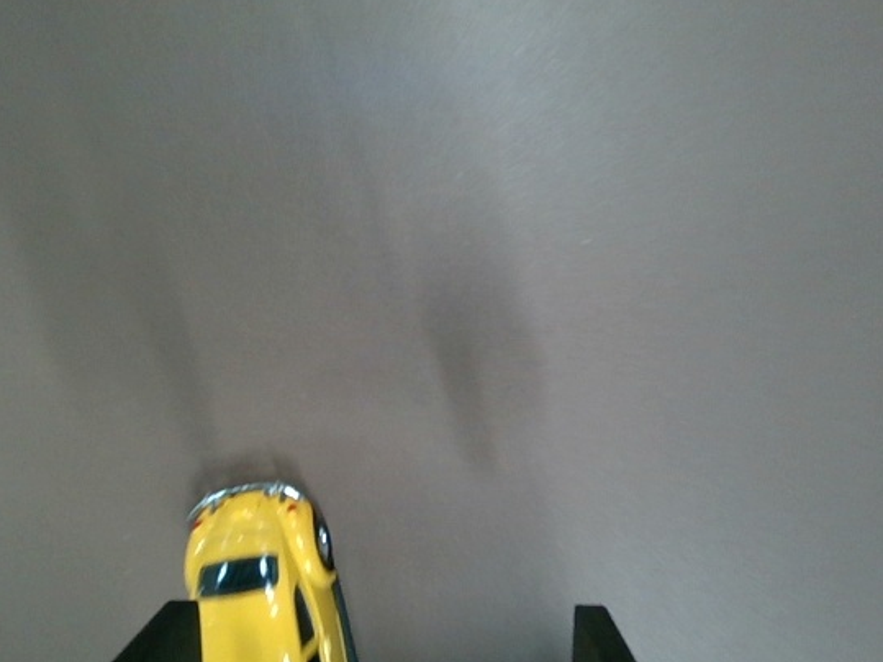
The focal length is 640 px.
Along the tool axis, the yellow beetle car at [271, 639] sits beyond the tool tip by 2.5 cm.
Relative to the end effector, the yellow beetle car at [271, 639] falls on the left.
